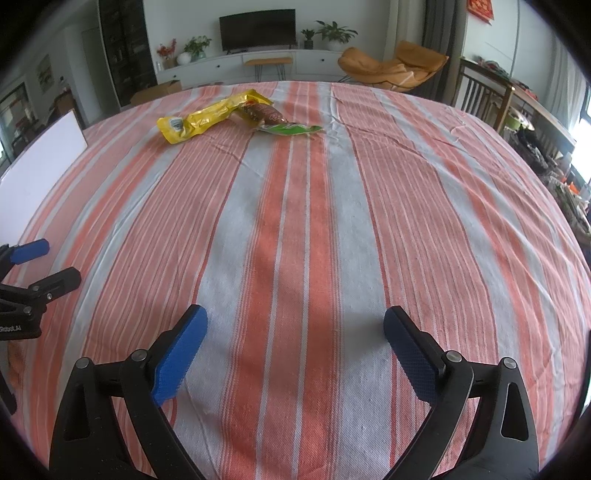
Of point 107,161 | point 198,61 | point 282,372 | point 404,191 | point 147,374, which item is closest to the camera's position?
point 147,374

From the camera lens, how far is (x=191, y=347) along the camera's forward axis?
0.09 metres

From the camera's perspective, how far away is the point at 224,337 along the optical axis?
0.328ft

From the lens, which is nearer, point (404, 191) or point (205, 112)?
point (404, 191)

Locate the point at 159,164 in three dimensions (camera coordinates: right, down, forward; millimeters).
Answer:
(-133, -83, 189)

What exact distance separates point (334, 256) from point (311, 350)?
0.179ft

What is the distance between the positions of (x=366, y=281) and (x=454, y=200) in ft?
0.42

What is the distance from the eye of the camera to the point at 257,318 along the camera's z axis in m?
0.11

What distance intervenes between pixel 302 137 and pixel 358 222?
0.12m

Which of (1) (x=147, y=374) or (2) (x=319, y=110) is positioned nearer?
(1) (x=147, y=374)

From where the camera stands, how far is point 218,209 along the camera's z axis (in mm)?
149

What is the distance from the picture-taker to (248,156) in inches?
7.43

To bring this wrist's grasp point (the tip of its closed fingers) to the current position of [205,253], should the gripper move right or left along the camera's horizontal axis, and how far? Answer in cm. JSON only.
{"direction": "left", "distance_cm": 5.3}

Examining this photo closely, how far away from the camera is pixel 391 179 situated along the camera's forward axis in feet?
0.57

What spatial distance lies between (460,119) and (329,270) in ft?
1.64

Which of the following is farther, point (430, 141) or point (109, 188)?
point (430, 141)

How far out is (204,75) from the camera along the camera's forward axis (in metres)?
2.16

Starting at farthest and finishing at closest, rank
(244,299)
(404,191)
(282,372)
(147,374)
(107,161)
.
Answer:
1. (107,161)
2. (404,191)
3. (244,299)
4. (282,372)
5. (147,374)

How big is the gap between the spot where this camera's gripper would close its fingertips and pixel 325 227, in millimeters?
53

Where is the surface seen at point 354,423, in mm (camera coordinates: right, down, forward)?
(27, 78, 76)

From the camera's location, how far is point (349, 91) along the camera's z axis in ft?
1.10

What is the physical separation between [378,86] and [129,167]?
1.84 meters

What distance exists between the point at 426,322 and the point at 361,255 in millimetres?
54

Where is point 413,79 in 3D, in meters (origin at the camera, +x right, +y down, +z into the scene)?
(0.959, -1.334, 1.261)

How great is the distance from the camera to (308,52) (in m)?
1.92

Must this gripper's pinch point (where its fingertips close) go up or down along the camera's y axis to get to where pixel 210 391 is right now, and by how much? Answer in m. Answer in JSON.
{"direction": "down", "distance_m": 0.029}

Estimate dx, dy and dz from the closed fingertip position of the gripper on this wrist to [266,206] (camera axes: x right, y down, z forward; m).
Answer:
(-0.019, -0.063, 0.022)
